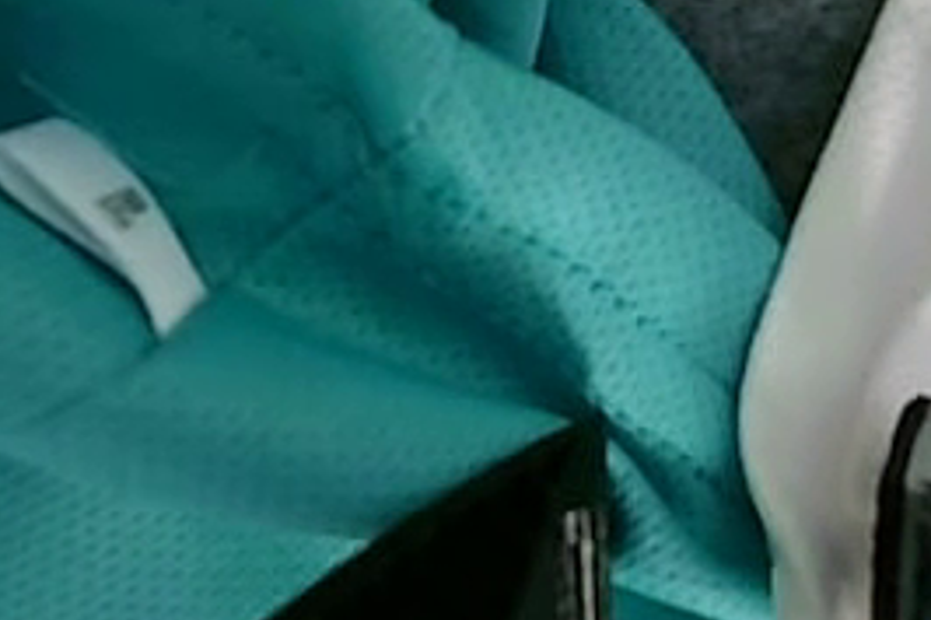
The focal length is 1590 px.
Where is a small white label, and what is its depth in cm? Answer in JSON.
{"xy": [50, 169], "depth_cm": 10.9}
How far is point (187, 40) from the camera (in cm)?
11.1
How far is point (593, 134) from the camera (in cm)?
12.0
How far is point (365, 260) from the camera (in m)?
0.12
